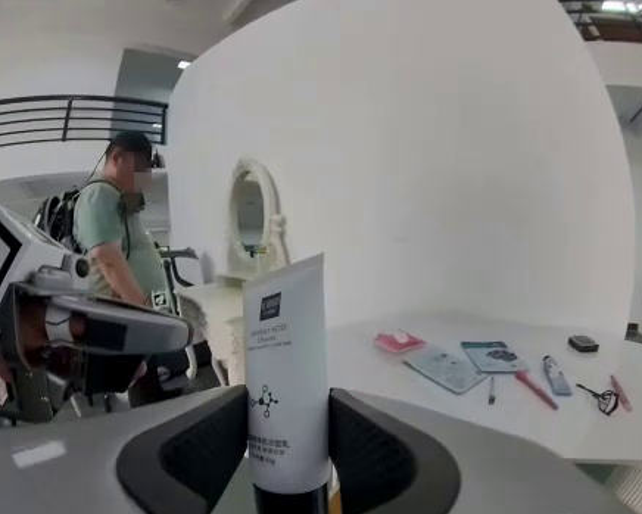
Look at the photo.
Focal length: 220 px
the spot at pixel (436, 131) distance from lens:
68.1 centimeters
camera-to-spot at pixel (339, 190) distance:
95.9 centimeters
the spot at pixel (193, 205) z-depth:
207.0 centimeters
